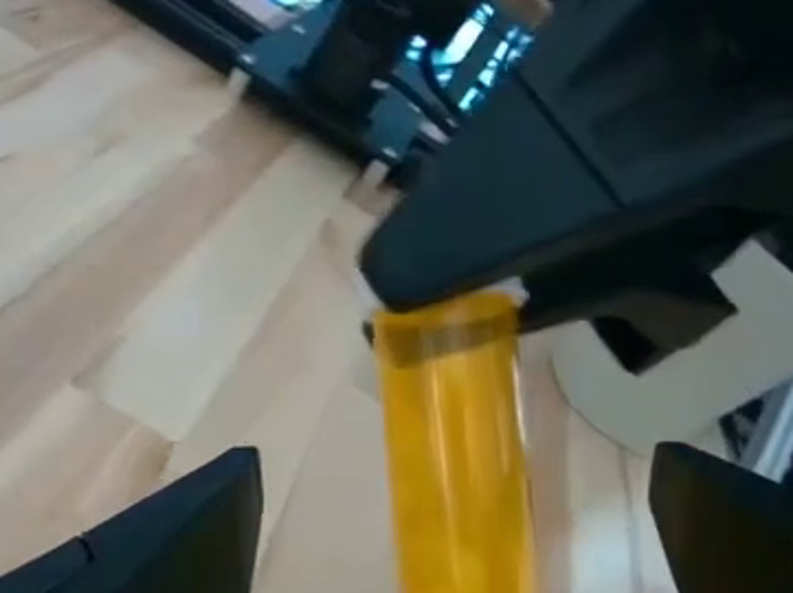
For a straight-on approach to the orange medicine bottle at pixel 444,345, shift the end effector 2 mm left and 20 mm up.
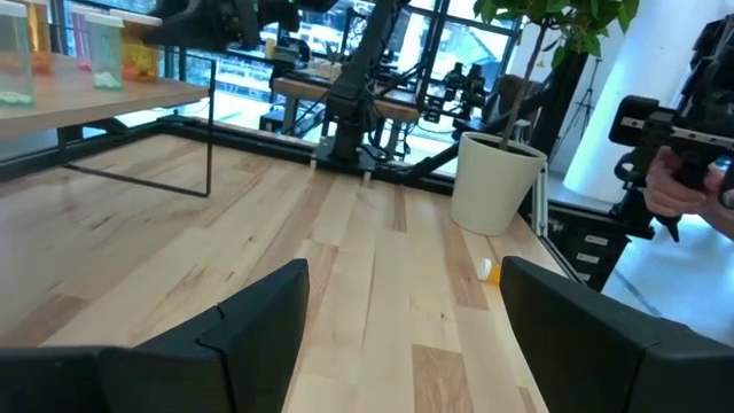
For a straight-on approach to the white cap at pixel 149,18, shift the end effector 242 mm left and 112 mm up.
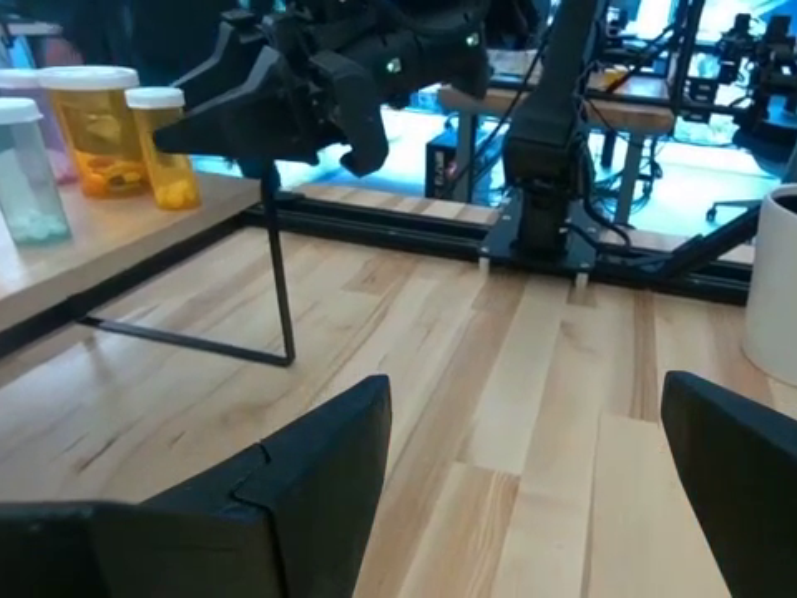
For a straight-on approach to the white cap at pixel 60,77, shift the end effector 231 mm left and 72 mm up.
